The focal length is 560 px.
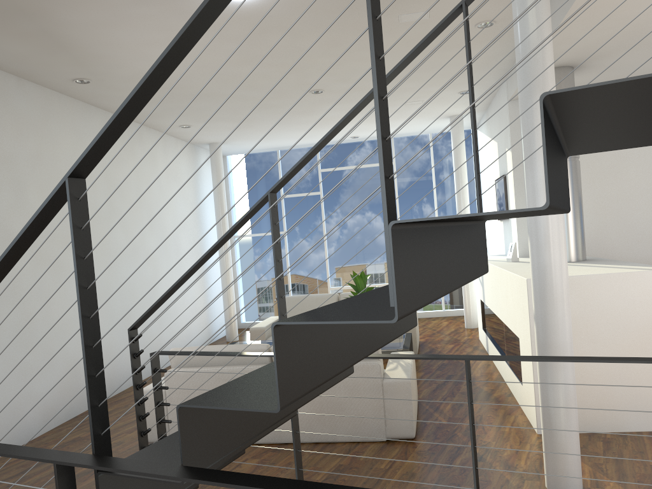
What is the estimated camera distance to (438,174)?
741cm

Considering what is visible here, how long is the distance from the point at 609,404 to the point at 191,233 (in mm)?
4792

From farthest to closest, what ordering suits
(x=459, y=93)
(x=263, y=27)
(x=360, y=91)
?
1. (x=459, y=93)
2. (x=360, y=91)
3. (x=263, y=27)

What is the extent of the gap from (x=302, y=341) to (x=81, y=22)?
267 cm

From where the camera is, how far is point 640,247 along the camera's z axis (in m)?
4.52

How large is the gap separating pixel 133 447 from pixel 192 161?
4067mm

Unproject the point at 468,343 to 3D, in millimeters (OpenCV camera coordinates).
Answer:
(1413, 833, 5580)

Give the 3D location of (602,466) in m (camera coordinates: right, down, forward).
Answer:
(1.27, 0.95, 2.59)

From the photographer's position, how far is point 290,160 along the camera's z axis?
7.70 m

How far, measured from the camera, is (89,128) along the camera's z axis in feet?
15.1

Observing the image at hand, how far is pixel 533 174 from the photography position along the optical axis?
2.33 m

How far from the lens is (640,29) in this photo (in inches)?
128

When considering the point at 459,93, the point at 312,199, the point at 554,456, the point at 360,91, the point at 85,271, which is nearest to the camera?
the point at 85,271

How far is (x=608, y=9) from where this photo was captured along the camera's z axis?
290 cm

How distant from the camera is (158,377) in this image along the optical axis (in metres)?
2.51

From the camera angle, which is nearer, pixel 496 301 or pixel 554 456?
pixel 554 456

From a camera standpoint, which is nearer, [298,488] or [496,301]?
[298,488]

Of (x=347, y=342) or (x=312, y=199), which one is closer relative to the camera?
(x=347, y=342)

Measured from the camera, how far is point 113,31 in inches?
125

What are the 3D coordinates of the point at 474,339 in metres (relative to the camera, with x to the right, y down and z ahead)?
(1.51, 0.82, 5.74)

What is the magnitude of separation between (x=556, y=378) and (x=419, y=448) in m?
0.94

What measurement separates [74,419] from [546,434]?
10.6 ft

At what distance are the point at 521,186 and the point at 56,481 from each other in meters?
4.43
